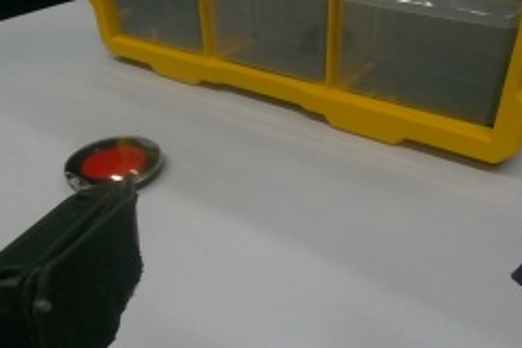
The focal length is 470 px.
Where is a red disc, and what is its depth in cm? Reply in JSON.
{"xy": [114, 162], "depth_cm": 30.1}
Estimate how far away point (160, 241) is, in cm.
25.1
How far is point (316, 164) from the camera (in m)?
0.309
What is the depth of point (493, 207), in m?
0.269
